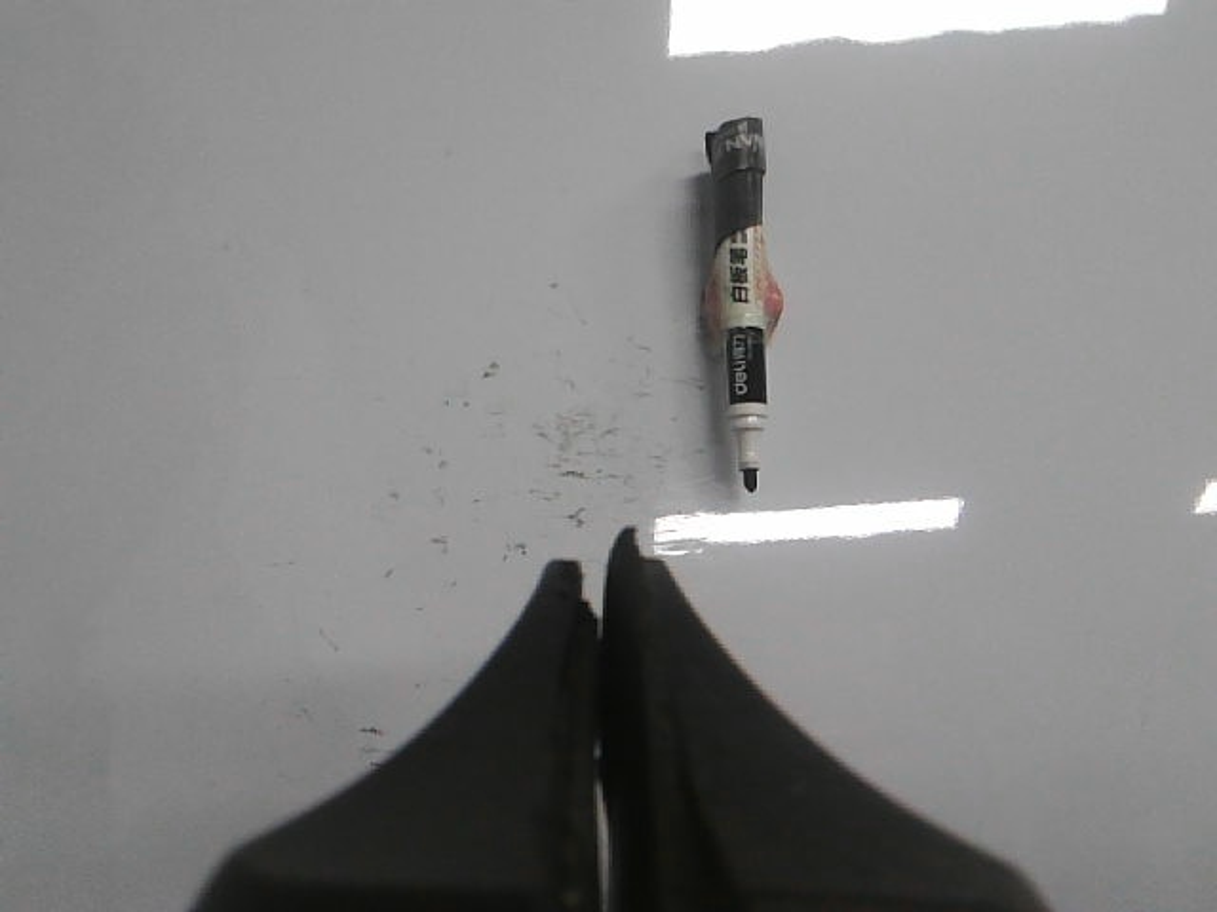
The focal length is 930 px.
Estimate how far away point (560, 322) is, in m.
0.358
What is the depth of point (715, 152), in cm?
34.8
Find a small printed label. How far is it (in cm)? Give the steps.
Location: (746, 341)
Edge pixels: (744, 327), (748, 401)
Span in the image = √((748 − 744)² + (401 − 327)²) = 74 px
Actual span ≈ 2.7 cm
Depth = focal length × actual span ÷ span in the image = 930 × 2.7 ÷ 74 = 33.9 cm
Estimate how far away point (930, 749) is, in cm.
33.1
